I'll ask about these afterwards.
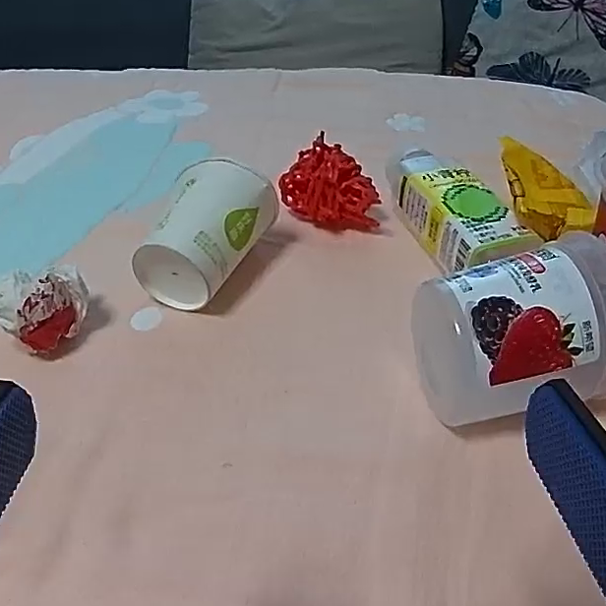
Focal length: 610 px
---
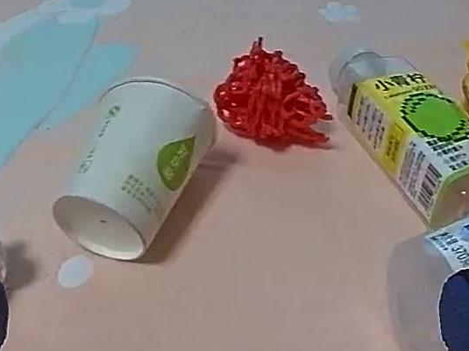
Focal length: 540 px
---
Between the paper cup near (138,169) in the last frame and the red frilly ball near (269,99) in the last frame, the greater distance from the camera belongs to the red frilly ball.
